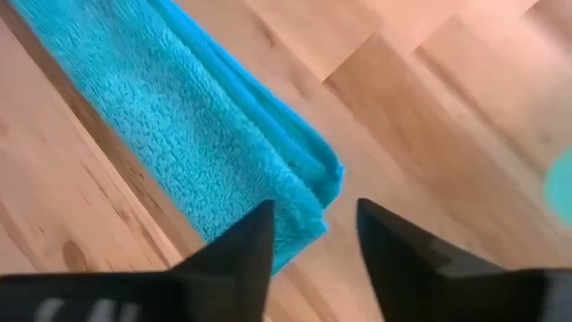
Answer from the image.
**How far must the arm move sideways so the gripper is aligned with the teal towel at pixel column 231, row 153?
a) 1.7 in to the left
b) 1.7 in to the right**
a

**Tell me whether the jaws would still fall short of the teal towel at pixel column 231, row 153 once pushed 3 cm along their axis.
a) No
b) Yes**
b

